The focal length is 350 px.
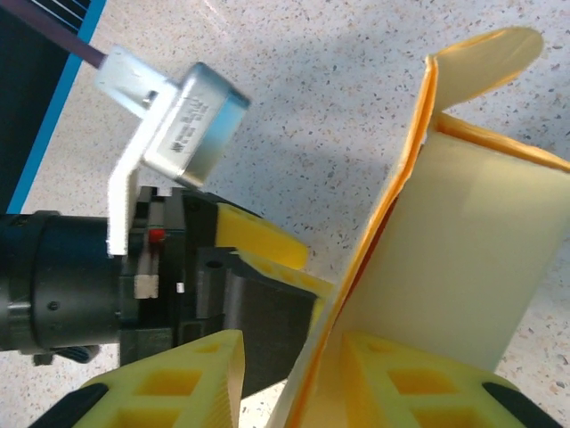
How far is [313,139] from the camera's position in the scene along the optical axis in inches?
9.95

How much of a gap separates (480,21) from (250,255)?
0.650 ft

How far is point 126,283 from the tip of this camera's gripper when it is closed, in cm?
6.2

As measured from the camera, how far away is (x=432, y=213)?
0.289ft

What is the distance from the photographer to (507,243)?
86 millimetres

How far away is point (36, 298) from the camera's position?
128mm

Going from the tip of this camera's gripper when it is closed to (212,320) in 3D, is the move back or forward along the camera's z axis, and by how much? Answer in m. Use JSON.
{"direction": "forward", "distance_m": 0.035}

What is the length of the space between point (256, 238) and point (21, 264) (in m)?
0.110

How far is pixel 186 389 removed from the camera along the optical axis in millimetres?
71

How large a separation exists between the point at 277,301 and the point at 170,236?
0.049m

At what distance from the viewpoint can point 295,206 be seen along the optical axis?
0.246 meters

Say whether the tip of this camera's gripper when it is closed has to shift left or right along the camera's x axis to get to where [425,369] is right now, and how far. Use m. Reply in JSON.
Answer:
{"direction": "right", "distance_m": 0.027}

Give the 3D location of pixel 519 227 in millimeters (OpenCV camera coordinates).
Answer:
(58, 3, 86)

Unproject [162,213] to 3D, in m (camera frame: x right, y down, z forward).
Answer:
(-0.056, -0.002, 0.158)

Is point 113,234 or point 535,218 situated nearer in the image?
point 535,218

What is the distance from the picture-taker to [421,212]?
88 millimetres

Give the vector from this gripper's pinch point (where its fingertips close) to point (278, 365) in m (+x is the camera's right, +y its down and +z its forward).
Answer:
(-0.005, 0.024, 0.046)

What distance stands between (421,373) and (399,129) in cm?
17.8

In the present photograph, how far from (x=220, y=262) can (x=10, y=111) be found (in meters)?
0.584

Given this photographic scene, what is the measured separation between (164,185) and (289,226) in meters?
0.152

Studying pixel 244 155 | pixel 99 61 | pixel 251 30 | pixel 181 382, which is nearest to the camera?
pixel 181 382

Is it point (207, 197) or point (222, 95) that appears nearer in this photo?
point (222, 95)

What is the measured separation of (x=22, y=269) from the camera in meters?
0.127

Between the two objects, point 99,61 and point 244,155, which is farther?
point 244,155

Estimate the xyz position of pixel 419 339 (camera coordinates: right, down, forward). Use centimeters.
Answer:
(3.3, 3.0, 8.6)

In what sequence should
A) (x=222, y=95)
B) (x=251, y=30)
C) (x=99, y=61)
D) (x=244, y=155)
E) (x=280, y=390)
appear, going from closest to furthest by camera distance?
1. (x=222, y=95)
2. (x=99, y=61)
3. (x=280, y=390)
4. (x=244, y=155)
5. (x=251, y=30)

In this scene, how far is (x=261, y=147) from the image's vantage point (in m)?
0.277
